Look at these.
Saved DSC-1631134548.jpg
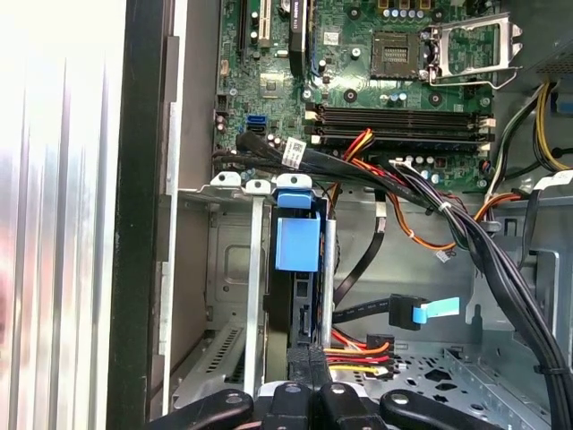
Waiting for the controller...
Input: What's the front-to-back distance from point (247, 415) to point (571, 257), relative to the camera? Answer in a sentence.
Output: Taking point (247, 415) as the reference, point (571, 257) is farther away by 4.5 inches.
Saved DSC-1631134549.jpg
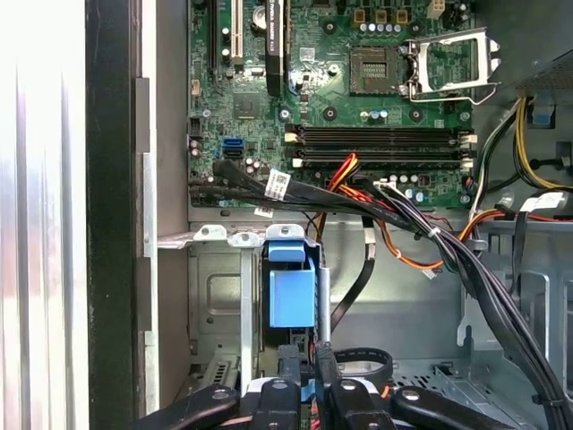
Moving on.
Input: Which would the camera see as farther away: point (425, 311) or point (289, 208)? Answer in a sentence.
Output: Between point (425, 311) and point (289, 208), the one lying at greater depth is point (425, 311).
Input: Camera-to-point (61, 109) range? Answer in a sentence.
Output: The camera depth at point (61, 109) is 12.3 inches.
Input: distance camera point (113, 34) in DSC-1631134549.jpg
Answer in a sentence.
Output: Point (113, 34) in DSC-1631134549.jpg lies at roughly 5.6 inches from the camera.
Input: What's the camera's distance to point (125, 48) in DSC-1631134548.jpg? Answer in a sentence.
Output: Along the camera's viewing axis, point (125, 48) in DSC-1631134548.jpg is 6.4 inches out.
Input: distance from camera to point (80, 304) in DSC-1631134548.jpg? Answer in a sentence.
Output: Along the camera's viewing axis, point (80, 304) in DSC-1631134548.jpg is 13.5 inches out.
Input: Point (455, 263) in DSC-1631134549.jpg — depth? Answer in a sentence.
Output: From the lens, point (455, 263) in DSC-1631134549.jpg is about 9.4 inches away.
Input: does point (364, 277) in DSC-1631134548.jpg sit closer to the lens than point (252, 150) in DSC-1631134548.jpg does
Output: No
